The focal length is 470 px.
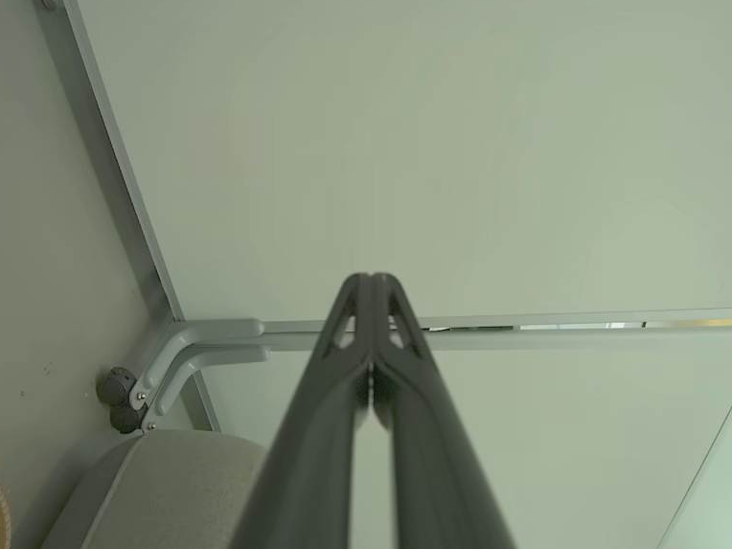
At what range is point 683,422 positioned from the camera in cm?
103.4

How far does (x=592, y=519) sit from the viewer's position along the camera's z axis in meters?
1.264

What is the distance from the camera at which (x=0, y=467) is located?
0.574 meters

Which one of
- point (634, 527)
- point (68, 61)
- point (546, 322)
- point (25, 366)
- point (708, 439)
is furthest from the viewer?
point (634, 527)

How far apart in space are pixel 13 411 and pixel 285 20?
63.9cm

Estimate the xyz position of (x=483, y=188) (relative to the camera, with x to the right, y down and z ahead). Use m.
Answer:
(0.189, -0.140, 0.752)

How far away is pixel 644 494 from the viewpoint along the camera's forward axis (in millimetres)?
1190

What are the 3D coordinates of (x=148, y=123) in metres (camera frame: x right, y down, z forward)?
(-0.338, -0.236, 0.707)

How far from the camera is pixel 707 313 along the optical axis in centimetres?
87.6

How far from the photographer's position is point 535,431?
107.2 centimetres

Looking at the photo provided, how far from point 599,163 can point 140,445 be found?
81.8 centimetres

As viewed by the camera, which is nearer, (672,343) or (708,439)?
(672,343)

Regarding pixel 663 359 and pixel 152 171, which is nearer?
pixel 152 171

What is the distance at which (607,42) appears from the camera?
622mm

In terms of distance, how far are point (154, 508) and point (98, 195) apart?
51.5 centimetres

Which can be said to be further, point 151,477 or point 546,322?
point 546,322

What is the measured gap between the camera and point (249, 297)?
89.2 centimetres

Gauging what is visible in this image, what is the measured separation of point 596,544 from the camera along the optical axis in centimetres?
133.3

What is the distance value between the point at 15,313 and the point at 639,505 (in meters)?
1.439

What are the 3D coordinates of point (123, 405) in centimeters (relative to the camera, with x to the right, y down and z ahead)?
(-41.6, 22.5, 79.0)

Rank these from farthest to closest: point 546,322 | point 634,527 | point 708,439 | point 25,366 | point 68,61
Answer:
point 634,527, point 708,439, point 546,322, point 68,61, point 25,366

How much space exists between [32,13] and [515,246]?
828 millimetres

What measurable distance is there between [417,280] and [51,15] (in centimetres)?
72.2
